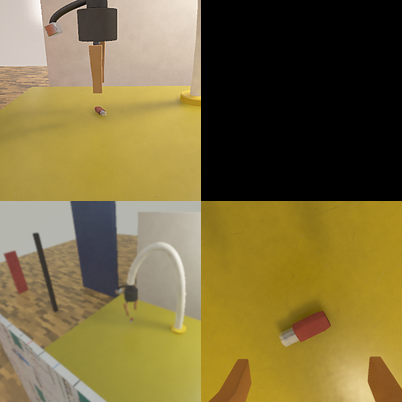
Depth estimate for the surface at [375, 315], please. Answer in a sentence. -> The estimated depth of the surface at [375, 315] from the camera is 20.5 centimeters.
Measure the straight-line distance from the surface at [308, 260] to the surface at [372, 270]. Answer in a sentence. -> The distance of the surface at [308, 260] from the surface at [372, 270] is about 5.5 centimeters.
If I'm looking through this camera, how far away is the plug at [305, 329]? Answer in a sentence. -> Measured from the camera, the plug at [305, 329] is 19.6 centimeters away.
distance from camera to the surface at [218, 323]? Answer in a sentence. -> The scene depth at the surface at [218, 323] is 20.7 centimeters.
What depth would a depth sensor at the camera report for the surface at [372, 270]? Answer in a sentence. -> From the lens, the surface at [372, 270] is about 19.0 centimeters away.
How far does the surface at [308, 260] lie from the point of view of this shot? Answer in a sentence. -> The surface at [308, 260] sits 18.7 centimeters from the camera.
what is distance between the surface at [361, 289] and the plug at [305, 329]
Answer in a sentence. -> The actual distance between the surface at [361, 289] and the plug at [305, 329] is close to 6.0 centimeters.
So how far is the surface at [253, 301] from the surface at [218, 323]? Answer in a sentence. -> A string stretched from the surface at [253, 301] to the surface at [218, 323] would measure 4.0 centimeters.
